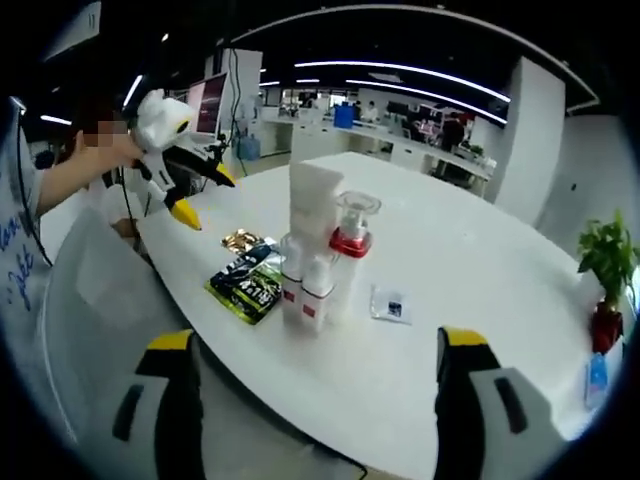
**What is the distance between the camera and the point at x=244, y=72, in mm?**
3191 millimeters

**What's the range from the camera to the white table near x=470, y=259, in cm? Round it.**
40 centimeters

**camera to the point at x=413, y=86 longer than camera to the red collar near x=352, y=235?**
yes

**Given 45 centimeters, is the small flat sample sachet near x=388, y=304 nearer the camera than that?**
yes

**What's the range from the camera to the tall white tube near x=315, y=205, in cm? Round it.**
20 centimeters

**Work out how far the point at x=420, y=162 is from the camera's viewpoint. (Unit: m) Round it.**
2.03 meters

